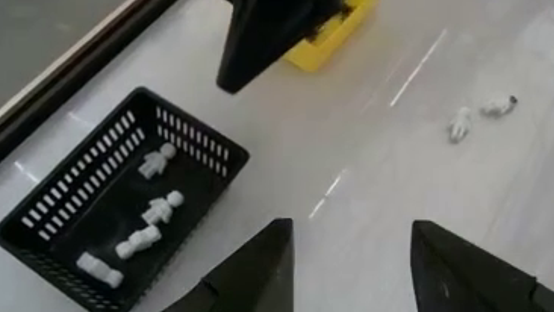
Sliding the black basket near <74, 217> straight sideways out of the frame, which way is the longer trip, left or right? -> right
Splitting the image down the middle, would the right piece hold less or more of the black basket near <74, 217> than the left piece? -> less
